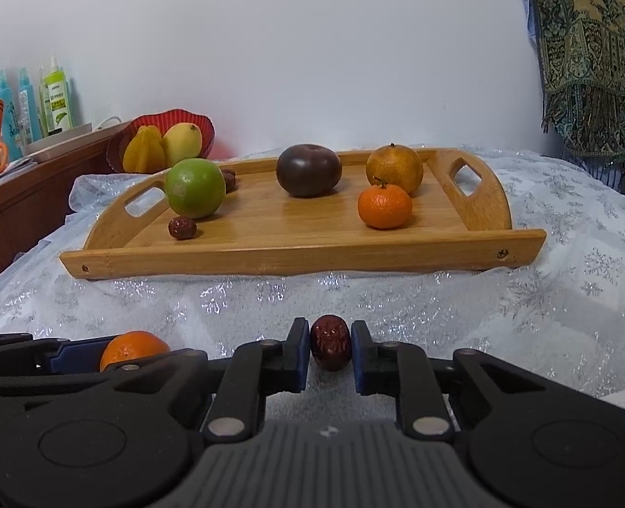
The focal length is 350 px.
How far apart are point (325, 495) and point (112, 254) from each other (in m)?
0.259

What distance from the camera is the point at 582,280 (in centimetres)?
18.8

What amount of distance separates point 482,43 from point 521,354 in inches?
27.58

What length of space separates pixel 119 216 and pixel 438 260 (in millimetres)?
296

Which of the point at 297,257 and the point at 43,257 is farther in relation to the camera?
the point at 43,257

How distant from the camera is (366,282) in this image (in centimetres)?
21.3

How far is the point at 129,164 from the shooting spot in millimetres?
547

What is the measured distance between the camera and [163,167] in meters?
0.562

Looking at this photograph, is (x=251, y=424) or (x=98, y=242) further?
(x=98, y=242)

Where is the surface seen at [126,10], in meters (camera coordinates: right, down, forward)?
(-0.462, -0.580, 0.608)

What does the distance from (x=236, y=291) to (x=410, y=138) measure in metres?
0.611

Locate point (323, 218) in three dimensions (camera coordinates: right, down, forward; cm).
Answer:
(0.9, -3.0, 29.7)

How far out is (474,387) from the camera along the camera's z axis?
0.071 metres

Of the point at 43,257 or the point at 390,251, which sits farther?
the point at 43,257

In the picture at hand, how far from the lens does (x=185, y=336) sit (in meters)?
0.203

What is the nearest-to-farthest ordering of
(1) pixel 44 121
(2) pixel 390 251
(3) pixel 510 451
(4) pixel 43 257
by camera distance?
(3) pixel 510 451, (2) pixel 390 251, (4) pixel 43 257, (1) pixel 44 121

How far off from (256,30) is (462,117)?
1.581ft

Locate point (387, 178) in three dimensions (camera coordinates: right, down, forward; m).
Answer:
(0.067, -0.067, 0.302)

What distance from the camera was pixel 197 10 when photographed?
61.0 cm

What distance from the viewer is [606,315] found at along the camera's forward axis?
0.158 meters

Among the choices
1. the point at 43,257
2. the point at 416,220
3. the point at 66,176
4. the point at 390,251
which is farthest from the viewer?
the point at 66,176

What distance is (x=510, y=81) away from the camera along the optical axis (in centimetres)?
60.7

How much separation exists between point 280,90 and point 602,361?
2.375 ft
